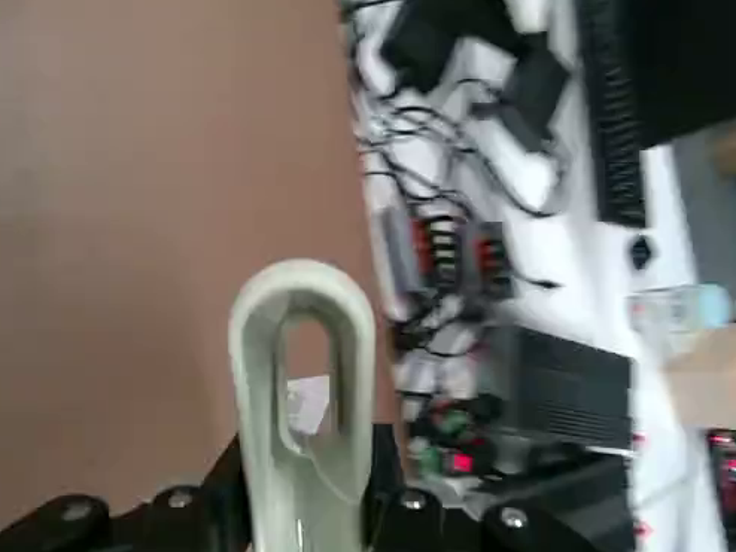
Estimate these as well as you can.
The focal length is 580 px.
Measure the spot at pixel [371, 43] to the spot at pixel [389, 461], straight line. Use cm. 58.8 centimeters.
Nearer to camera: the spot at pixel [483, 155], or the spot at pixel [389, 461]? The spot at pixel [389, 461].
Please tell me whether the spot at pixel [675, 37] or the spot at pixel [209, 403] is farther from the camera. The spot at pixel [675, 37].
Find the depth of the spot at pixel [131, 55]. Use cm. 47.3 centimeters.
